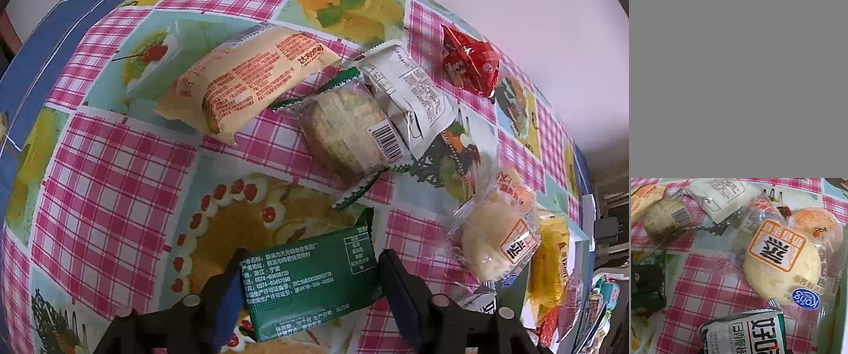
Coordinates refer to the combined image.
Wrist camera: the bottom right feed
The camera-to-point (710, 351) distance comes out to 93 millimetres.
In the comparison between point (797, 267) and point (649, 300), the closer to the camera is point (797, 267).
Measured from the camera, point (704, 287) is 147 millimetres away.
